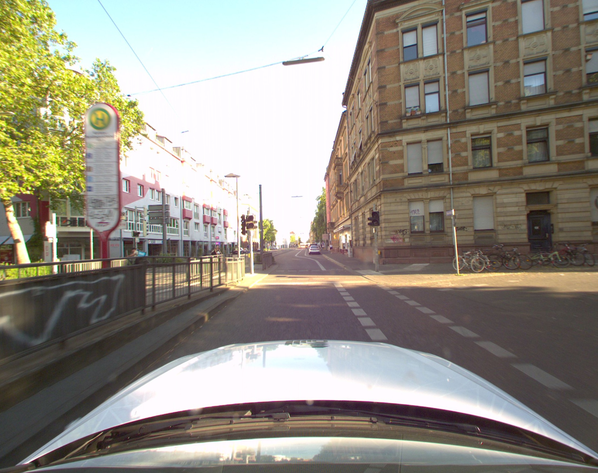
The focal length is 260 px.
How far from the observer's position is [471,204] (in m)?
15.5

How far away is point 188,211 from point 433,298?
141 ft

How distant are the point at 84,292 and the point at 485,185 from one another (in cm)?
1855

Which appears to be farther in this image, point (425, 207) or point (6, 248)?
point (6, 248)

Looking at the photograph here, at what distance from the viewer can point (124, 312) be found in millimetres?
3855

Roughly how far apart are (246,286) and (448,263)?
489 inches

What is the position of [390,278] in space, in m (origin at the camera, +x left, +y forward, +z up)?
(-3.82, 10.78, -1.72)

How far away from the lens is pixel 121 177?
4.08 meters

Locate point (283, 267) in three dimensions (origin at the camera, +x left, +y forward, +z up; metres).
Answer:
(1.04, 17.87, -2.11)

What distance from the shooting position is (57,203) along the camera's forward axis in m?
23.3

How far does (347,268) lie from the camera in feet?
54.6

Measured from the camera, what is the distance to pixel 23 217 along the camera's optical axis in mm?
23996

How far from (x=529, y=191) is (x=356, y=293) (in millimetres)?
14236

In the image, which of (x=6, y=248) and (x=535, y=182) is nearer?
(x=535, y=182)

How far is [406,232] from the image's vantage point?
54.6ft

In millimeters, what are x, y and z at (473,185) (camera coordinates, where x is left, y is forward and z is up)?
(-10407, 15489, 3002)

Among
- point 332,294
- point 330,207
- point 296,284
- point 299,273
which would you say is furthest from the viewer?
point 330,207

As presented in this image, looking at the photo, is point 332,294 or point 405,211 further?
point 405,211

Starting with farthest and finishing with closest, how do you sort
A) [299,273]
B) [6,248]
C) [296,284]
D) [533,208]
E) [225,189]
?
1. [225,189]
2. [6,248]
3. [533,208]
4. [299,273]
5. [296,284]

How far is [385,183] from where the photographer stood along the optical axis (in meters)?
17.1

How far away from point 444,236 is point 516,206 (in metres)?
4.04

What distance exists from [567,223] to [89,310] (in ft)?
67.5

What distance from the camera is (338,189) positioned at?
34018mm
